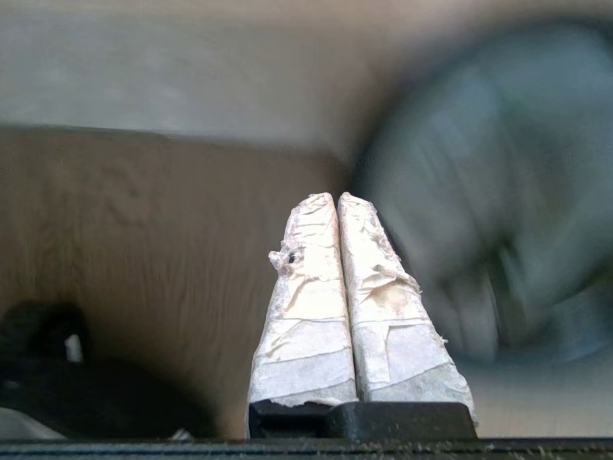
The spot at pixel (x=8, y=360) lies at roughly seventeen inches from the camera.
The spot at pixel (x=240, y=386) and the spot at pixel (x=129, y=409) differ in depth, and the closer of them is the spot at pixel (x=129, y=409).
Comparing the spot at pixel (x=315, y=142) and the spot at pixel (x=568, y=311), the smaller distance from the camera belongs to the spot at pixel (x=568, y=311).
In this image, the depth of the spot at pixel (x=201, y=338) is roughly twenty-five inches.
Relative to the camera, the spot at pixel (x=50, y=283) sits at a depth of twenty-four inches.
